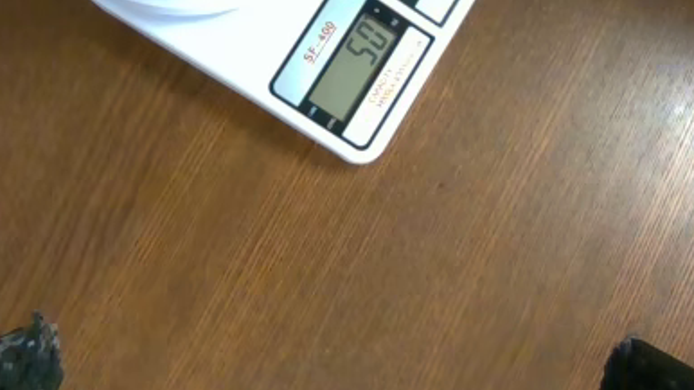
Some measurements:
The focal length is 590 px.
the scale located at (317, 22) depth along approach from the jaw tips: 21.0 centimetres.
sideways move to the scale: 1.1 centimetres to the left.
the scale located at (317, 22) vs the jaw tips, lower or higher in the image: Higher.
